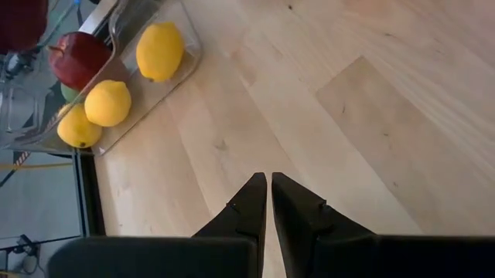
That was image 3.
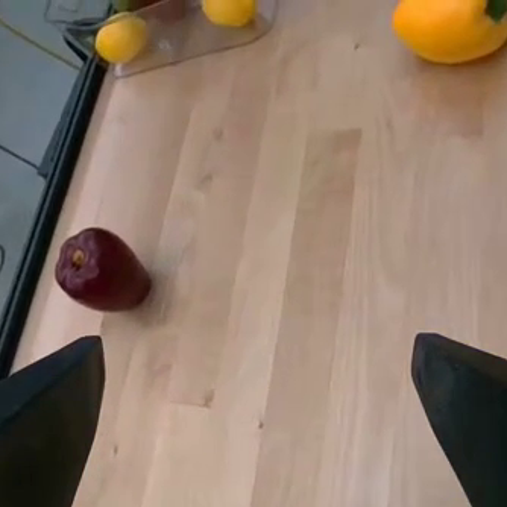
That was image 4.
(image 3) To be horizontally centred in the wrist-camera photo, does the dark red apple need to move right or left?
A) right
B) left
A)
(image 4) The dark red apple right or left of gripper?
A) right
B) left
B)
